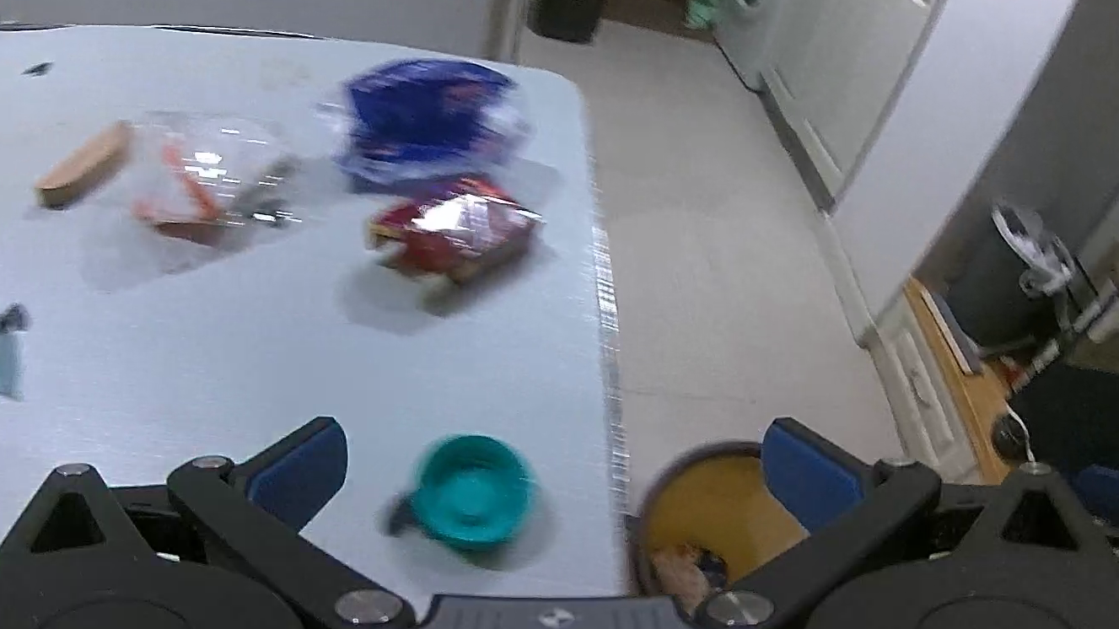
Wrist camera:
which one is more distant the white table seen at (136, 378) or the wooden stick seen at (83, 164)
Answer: wooden stick
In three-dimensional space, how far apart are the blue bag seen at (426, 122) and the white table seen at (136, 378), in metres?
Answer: 0.241
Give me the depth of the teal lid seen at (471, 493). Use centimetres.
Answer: 25.7
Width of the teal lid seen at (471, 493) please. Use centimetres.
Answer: 4.9
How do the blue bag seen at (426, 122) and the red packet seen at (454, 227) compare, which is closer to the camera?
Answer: red packet
